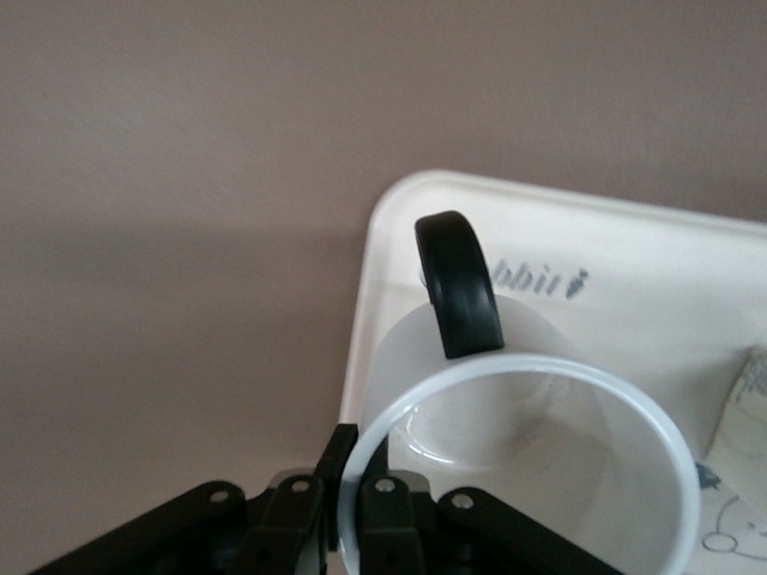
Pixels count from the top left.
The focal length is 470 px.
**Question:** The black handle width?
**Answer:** approx. 0.016 metres

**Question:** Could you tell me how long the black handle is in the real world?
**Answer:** approx. 0.039 metres

